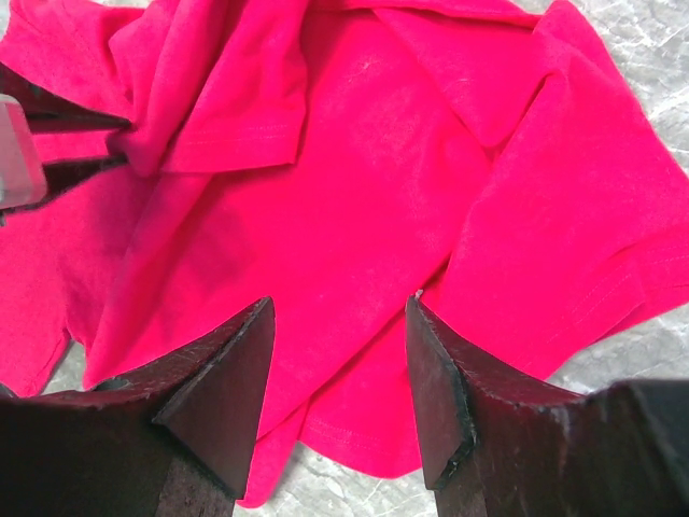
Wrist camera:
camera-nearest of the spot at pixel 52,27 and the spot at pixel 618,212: the spot at pixel 618,212
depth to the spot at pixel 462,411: 6.9 centimeters
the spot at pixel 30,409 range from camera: 4.2 centimeters
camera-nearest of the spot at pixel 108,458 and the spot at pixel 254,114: the spot at pixel 108,458
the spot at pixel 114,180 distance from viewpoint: 32.1 centimeters
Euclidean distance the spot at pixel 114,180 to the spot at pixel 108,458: 31.6 centimeters
